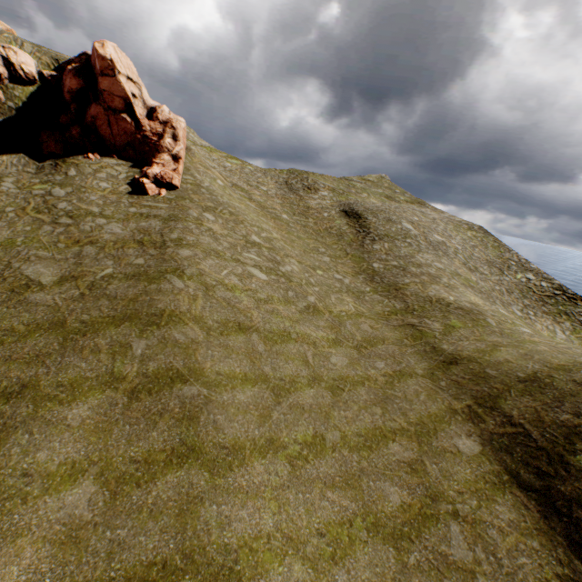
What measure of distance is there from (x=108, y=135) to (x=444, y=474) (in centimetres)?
3227

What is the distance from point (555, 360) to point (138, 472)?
20.6m

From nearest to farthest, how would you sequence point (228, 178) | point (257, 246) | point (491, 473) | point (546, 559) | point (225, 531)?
point (225, 531) → point (546, 559) → point (491, 473) → point (257, 246) → point (228, 178)

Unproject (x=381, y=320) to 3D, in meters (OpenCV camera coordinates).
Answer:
(6.74, 2.20, 21.69)

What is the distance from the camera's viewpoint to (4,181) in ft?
64.2

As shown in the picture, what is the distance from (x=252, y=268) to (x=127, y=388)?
36.4ft

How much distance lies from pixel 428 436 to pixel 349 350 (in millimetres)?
6098

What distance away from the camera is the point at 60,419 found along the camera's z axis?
34.2ft

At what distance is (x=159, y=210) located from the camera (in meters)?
21.2

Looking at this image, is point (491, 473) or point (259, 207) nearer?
point (491, 473)

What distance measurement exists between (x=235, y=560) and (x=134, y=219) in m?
19.3

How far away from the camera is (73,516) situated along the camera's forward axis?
28.3 ft

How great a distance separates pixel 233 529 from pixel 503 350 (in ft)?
56.9

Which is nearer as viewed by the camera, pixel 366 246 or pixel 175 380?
pixel 175 380

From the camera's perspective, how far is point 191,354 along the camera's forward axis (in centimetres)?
1339

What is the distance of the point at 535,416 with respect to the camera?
1327cm

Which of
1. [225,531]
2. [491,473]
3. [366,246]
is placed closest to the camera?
[225,531]

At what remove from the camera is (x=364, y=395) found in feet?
49.3

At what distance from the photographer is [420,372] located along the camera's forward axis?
16.9 m

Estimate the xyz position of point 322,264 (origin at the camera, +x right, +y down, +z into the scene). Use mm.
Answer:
(2879, -2462, 26703)

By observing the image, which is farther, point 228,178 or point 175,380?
point 228,178

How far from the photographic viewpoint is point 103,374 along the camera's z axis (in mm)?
11891

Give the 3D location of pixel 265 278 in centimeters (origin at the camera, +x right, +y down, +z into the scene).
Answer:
(-176, -86, 2047)
